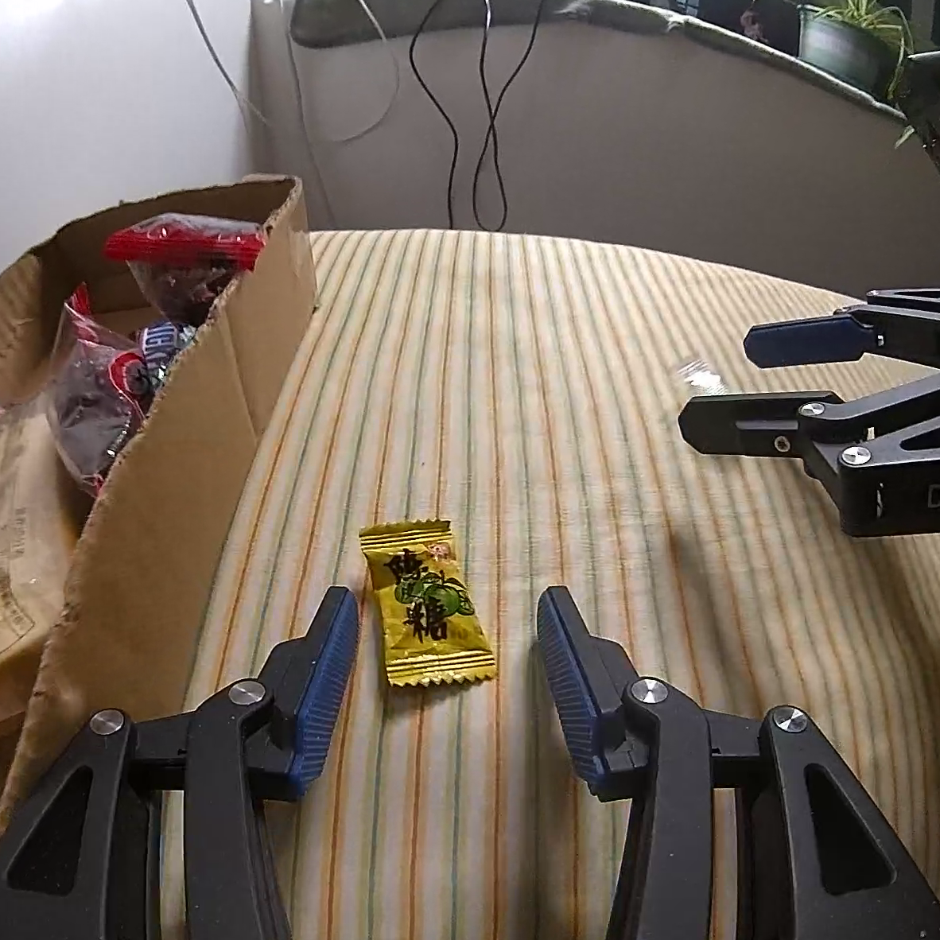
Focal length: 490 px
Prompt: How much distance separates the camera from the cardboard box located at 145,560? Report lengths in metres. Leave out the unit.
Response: 0.088

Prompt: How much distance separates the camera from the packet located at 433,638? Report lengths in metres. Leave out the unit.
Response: 0.117

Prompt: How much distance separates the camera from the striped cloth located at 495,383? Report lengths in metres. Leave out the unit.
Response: 0.184

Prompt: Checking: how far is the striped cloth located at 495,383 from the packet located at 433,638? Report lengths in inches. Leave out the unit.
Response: 4.1

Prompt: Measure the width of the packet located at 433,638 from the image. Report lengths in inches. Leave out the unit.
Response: 0.9

